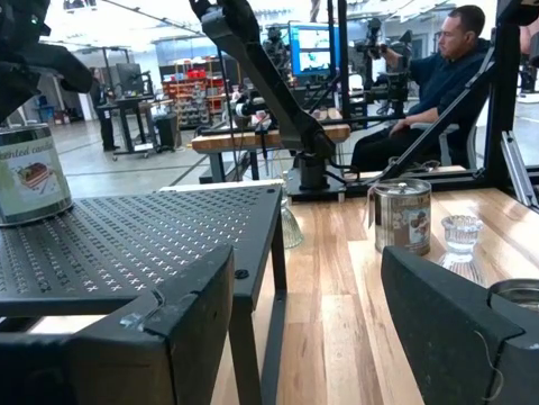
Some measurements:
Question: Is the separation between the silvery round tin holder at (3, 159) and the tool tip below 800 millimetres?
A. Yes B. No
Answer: A

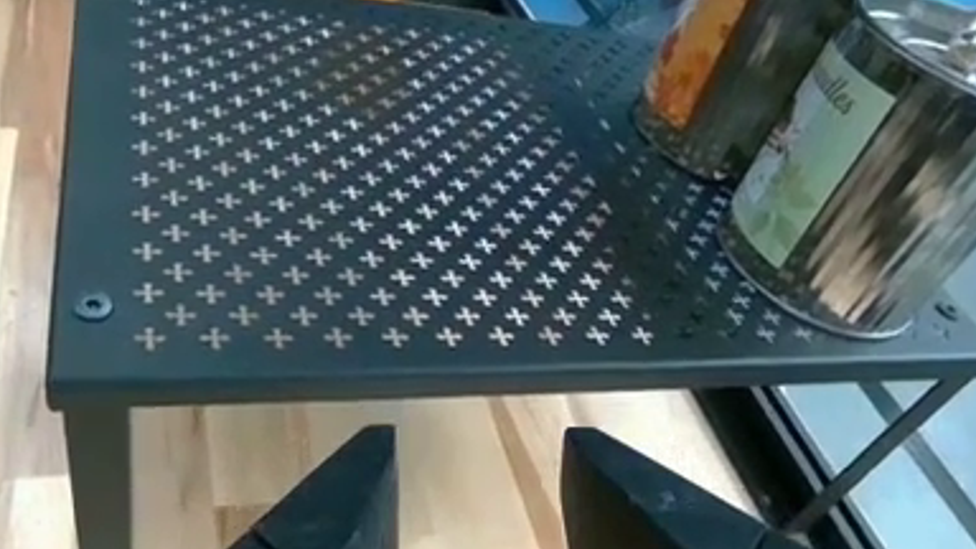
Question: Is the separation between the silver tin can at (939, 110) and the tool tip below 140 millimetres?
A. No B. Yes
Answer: A

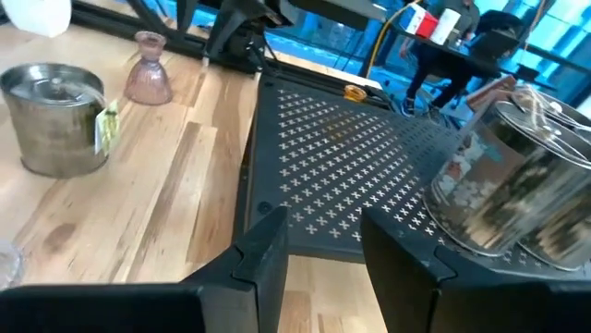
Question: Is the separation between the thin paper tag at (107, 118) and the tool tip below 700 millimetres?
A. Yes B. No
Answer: A

